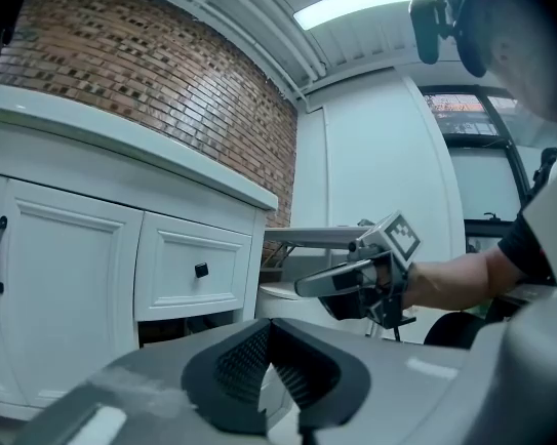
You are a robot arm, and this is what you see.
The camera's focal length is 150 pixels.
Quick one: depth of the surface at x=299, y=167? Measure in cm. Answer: About 149.2 centimetres
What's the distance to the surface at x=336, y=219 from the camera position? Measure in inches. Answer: About 46.3 inches
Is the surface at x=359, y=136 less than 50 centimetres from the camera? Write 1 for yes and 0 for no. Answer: 0
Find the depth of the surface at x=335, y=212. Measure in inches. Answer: About 47.0 inches
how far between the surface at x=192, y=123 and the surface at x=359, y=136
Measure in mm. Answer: About 1295 millimetres
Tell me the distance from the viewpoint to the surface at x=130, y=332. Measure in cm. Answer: About 18.5 centimetres
